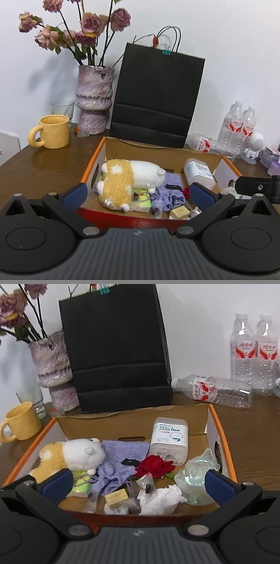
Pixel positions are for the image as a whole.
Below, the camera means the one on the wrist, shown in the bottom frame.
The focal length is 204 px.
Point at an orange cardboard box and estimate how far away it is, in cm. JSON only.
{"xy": [222, 435], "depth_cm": 27.8}
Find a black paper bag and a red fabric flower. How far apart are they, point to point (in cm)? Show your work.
Black paper bag: pixel (114, 349), depth ≈ 46.7 cm
Red fabric flower: pixel (154, 466), depth ≈ 30.5 cm
Gap in the image plane ≈ 25.9 cm
Depth gap = 46.7 − 30.5 = 16.2 cm
Total distance = √(gap in the image plane² + depth gap²) = √(25.9² + 16.2²) = 30.5 cm
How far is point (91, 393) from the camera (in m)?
0.538
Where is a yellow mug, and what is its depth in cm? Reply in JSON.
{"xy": [21, 425], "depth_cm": 49.2}
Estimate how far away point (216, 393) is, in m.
0.475
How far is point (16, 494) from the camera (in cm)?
7.4
